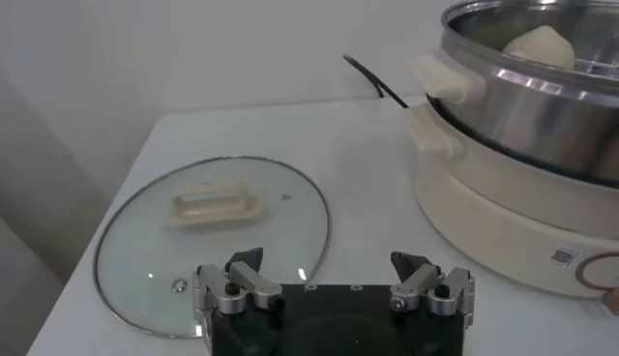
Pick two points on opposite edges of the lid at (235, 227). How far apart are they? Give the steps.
Actual span ≈ 28.5 cm
Endpoints: (101, 295), (316, 187)
Span in the image = √((316 − 101)² + (295 − 187)²) = 241 px
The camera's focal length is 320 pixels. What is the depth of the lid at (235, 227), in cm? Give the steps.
Depth = focal length × actual span / span in the image = 320 × 28.5 / 241 = 37.8 cm
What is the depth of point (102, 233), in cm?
39.2
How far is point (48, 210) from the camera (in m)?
0.740
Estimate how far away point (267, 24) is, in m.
0.565
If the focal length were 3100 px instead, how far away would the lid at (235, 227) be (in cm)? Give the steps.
Depth = focal length × actual span / span in the image = 3100 × 28.5 / 241 = 366.6 cm
